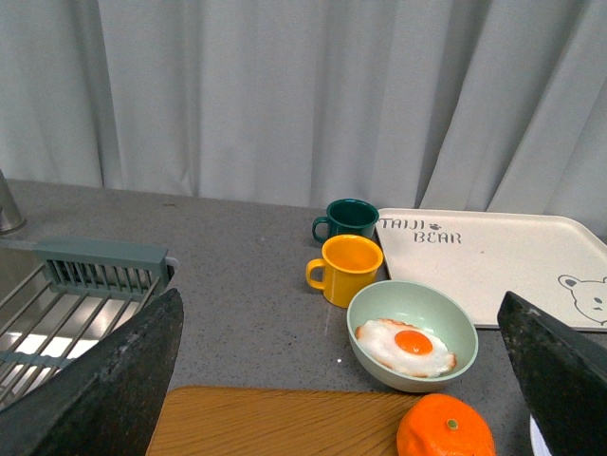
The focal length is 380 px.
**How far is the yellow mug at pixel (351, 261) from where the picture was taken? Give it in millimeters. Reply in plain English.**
The yellow mug at pixel (351, 261) has a depth from the camera of 506 mm.

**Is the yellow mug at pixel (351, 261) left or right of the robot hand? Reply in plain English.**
Relative to the gripper, the yellow mug at pixel (351, 261) is on the right.

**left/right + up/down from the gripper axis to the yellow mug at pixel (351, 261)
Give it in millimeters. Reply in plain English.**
To line the gripper up with the yellow mug at pixel (351, 261) in its own frame, it should move 55 mm right and 219 mm down.

